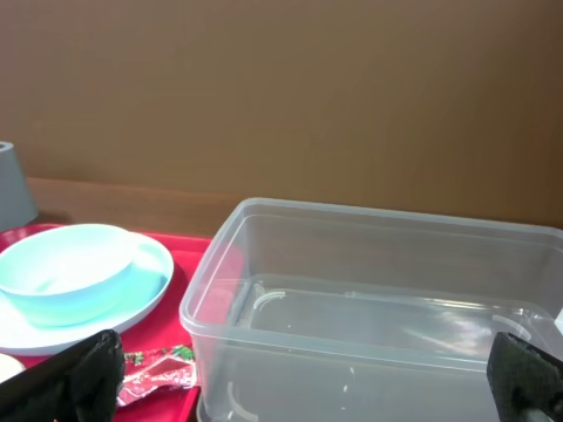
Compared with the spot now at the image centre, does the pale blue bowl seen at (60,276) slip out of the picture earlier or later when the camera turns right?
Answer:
earlier
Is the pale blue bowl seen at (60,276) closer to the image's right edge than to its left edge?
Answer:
no
